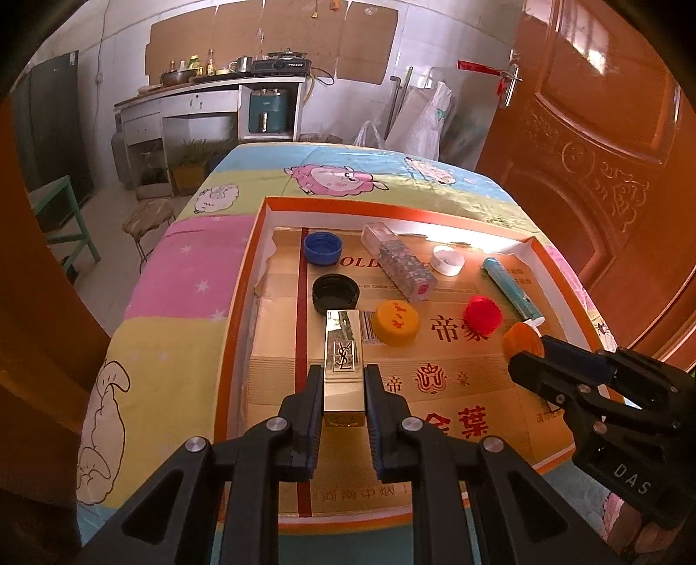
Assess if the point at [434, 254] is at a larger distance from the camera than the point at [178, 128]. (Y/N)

N

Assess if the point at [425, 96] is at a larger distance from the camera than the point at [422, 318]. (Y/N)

Y

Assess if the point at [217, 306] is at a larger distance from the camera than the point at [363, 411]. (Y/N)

Y

